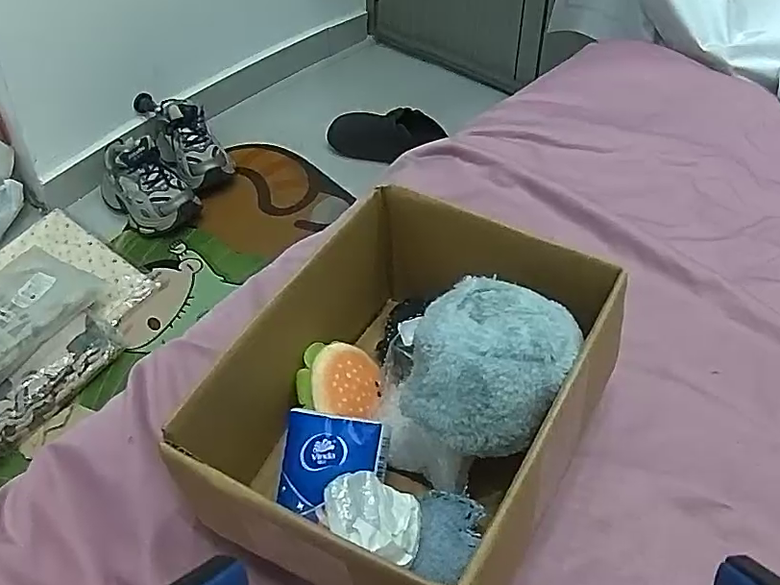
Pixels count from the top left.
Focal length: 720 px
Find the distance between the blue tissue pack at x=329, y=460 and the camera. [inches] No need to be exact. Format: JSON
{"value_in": 13}
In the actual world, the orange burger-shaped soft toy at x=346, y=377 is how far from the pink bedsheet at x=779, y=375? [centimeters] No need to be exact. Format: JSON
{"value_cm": 27}
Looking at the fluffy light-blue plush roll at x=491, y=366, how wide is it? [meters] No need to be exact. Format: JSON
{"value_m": 0.07}
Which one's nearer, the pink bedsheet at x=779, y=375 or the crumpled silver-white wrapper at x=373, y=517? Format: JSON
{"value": "crumpled silver-white wrapper"}
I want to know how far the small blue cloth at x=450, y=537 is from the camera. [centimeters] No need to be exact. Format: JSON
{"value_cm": 32}
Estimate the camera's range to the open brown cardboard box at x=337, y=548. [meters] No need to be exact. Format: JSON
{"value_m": 0.26}
